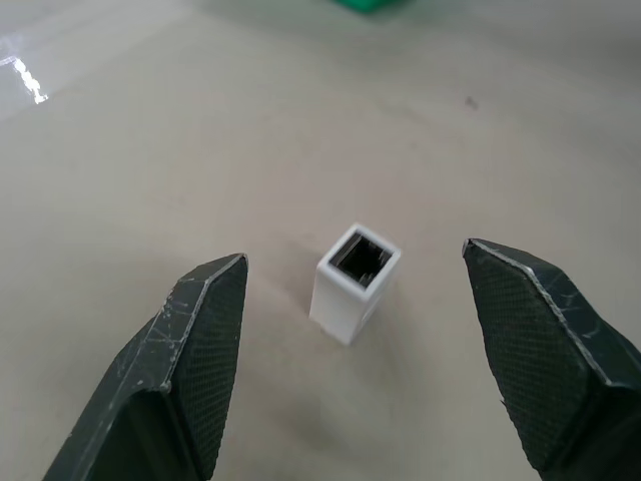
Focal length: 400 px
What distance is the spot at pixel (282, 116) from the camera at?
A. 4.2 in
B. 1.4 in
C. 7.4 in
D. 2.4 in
C. 7.4 in
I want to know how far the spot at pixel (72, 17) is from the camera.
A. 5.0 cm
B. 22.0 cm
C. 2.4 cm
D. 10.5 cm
B. 22.0 cm
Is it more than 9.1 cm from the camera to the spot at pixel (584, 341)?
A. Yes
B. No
B. No
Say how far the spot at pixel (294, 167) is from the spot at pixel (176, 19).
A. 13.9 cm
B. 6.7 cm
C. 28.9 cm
A. 13.9 cm
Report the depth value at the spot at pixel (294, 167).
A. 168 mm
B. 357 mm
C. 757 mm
A. 168 mm
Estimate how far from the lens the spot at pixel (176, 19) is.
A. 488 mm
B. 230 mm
B. 230 mm
